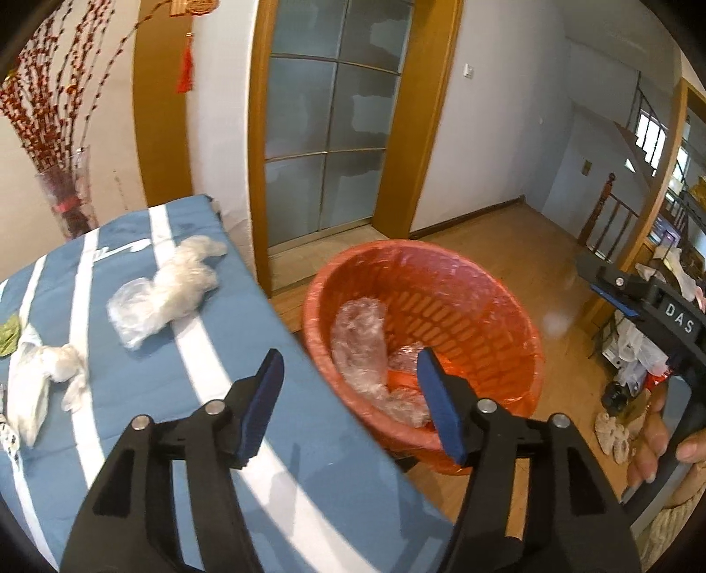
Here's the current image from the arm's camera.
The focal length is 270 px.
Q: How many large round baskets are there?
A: Just one
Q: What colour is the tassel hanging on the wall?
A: The hanging tassel is red.
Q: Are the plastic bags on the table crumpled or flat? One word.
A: Crumpled
Q: Please compare the point at column 527, row 155 and the blue striped table @ column 145, row 388 and say which is nearer to the camera.
A: The blue striped table @ column 145, row 388.
